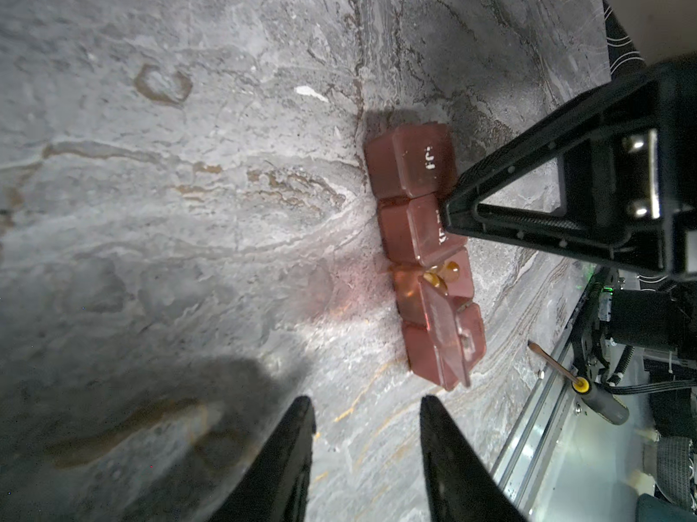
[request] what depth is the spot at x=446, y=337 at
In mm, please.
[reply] Around 134 millimeters.
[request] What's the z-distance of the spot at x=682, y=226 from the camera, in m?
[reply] Around 0.089 meters.
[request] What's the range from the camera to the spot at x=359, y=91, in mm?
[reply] Around 131 millimeters.
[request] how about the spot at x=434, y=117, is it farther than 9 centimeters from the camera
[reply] Yes.
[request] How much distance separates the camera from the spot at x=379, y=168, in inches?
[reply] Around 5.0 inches.
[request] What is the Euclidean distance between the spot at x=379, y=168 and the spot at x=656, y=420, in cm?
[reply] Around 85.2 centimeters.
